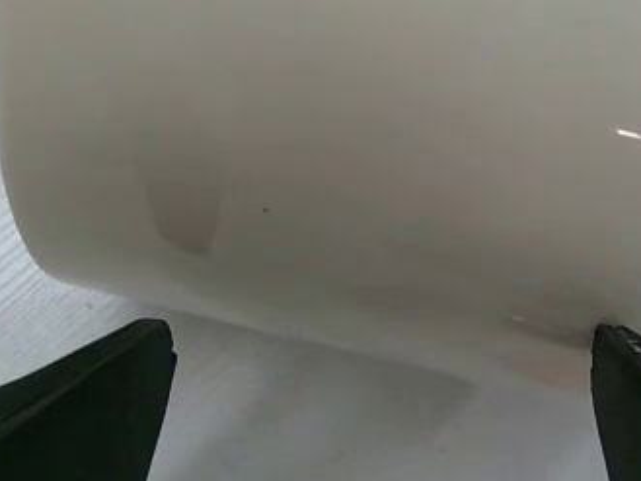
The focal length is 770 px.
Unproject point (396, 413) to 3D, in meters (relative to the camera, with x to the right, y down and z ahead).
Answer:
(0.033, 0.075, 0.329)

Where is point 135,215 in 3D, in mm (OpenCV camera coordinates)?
(-33, -5, 144)

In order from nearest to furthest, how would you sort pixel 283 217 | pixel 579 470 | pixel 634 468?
pixel 634 468 → pixel 283 217 → pixel 579 470

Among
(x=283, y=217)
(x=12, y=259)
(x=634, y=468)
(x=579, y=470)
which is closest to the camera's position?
(x=634, y=468)

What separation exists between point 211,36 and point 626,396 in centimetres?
8.8

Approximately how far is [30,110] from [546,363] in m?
0.111

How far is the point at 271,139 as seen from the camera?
127 millimetres

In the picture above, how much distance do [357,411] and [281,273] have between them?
0.191m

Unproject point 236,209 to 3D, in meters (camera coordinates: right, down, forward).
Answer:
(-0.014, -0.005, 0.138)

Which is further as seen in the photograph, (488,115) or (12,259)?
(12,259)

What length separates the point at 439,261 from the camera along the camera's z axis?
0.452 feet

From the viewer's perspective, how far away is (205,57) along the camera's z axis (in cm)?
12.3

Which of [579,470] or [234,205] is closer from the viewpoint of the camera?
[234,205]

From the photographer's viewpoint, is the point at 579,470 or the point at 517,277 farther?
the point at 579,470

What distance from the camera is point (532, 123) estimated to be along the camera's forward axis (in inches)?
4.66

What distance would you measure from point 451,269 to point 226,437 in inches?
7.90

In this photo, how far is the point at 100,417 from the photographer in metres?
0.122

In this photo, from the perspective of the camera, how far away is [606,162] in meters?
0.120

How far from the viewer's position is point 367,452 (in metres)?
0.324

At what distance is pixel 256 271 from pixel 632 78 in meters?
0.076

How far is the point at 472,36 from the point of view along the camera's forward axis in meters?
0.113

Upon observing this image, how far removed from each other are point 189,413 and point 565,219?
221 millimetres

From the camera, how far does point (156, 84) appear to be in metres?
0.126
